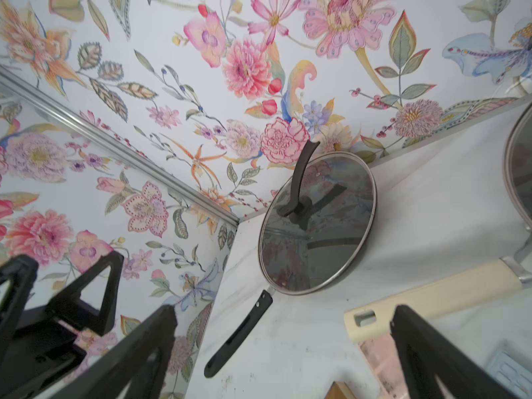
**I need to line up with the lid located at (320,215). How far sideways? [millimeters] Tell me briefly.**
From here, 75mm to the right.

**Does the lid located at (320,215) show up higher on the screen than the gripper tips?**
Yes.

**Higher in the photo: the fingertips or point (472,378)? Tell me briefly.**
In the photo, the fingertips appear higher than point (472,378).

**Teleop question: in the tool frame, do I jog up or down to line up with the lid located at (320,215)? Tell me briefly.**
It's down in the gripper's frame.

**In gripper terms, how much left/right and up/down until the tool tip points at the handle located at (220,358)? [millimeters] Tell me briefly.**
Jog 115mm to the left and 345mm down.

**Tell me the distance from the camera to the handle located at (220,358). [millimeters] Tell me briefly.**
About 404mm from the camera.

